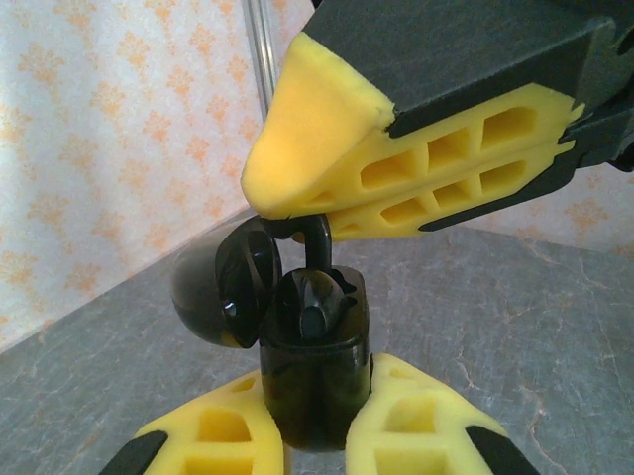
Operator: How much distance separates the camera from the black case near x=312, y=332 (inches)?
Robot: I'd say 2.6 inches.
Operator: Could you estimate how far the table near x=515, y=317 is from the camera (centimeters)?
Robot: Roughly 48.8 centimeters.
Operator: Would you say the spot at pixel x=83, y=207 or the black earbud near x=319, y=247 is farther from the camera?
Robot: Looks like the spot at pixel x=83, y=207.
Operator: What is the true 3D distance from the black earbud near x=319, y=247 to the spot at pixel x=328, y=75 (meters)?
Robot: ~0.037 meters
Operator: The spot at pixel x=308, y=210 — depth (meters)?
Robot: The depth is 0.085 meters.
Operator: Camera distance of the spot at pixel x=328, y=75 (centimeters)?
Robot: Around 7.6 centimeters.
